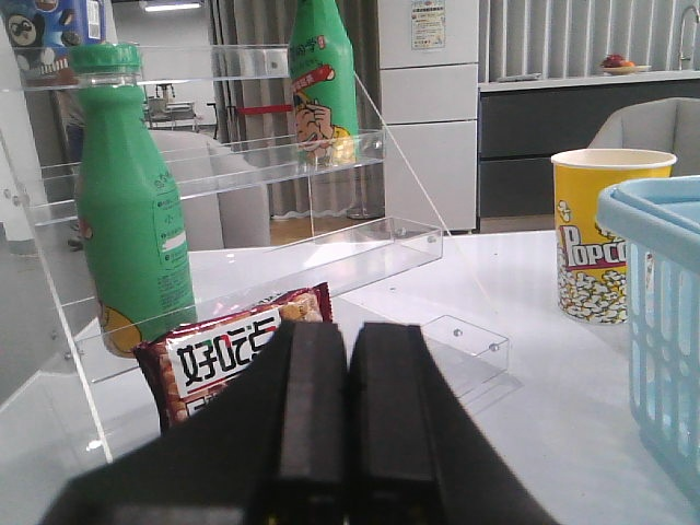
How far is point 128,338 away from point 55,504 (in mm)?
331

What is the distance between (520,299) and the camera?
67.4cm

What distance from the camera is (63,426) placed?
47.4 cm

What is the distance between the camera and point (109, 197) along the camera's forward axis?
0.340 metres

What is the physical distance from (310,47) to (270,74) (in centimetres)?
7.3

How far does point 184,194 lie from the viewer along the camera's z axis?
434mm

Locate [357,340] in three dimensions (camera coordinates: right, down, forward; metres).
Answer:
(0.001, 0.020, 0.105)

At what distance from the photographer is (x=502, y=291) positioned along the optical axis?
701 millimetres

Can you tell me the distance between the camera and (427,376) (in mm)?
93

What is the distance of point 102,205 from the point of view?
341 millimetres

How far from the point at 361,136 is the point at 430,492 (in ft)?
1.629

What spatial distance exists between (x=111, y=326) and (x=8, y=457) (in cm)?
17.9

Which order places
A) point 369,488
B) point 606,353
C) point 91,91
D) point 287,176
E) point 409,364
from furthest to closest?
1. point 606,353
2. point 287,176
3. point 91,91
4. point 409,364
5. point 369,488

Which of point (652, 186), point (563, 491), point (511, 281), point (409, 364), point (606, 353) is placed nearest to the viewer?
point (409, 364)

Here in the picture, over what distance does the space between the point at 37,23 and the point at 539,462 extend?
50.7 centimetres

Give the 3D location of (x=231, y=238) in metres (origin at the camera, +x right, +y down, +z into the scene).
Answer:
(-0.366, 0.002, 1.643)

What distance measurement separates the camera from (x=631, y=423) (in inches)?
16.88

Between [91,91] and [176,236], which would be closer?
[91,91]

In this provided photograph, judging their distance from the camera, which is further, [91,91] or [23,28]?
[23,28]

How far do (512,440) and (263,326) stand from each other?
0.215 meters

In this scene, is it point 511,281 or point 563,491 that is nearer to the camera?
point 563,491

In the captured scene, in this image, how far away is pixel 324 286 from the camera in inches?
16.32

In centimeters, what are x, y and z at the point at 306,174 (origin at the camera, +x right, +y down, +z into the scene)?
(-4.2, -6.0, 50.6)
